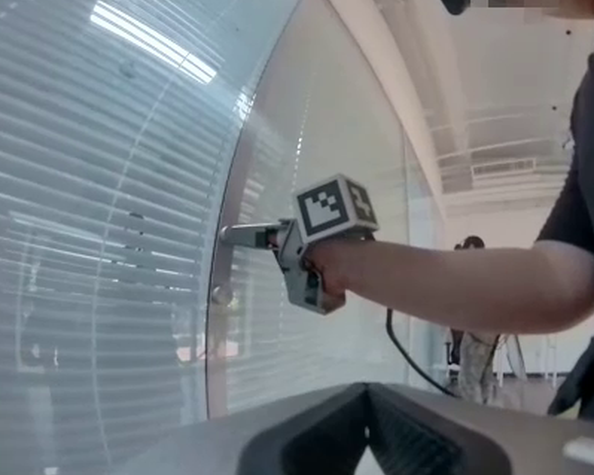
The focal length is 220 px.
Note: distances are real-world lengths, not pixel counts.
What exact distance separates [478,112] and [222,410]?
3348 millimetres

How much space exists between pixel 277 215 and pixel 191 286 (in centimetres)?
21.4

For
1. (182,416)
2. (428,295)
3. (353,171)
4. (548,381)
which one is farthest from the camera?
(548,381)

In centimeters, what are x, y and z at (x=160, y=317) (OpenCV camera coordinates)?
(-18.7, 9.9, 27.8)

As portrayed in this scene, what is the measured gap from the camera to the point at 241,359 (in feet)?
1.107

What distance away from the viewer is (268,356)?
0.378 meters

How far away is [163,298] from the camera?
0.287 m

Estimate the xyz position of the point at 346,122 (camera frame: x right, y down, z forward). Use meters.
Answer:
(0.159, -0.415, 0.767)

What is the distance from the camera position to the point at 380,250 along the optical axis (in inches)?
9.30

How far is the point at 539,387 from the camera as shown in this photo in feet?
3.953

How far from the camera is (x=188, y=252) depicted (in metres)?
0.326

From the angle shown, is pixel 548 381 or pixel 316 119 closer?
pixel 316 119

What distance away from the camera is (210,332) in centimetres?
31.3

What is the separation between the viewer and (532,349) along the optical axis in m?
1.550

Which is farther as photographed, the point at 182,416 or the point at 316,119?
the point at 316,119

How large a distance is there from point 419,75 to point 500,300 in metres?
2.778

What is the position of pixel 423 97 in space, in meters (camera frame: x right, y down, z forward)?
(1.350, -1.687, 2.177)

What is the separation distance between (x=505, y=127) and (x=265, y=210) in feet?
10.985

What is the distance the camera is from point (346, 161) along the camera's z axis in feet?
2.364

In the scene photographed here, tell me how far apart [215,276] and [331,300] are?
0.589 ft

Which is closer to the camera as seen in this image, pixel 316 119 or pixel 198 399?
pixel 198 399

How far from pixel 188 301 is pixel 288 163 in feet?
1.140

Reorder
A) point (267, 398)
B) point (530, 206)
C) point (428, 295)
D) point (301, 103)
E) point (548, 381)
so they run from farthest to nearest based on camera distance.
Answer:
point (530, 206), point (548, 381), point (301, 103), point (267, 398), point (428, 295)
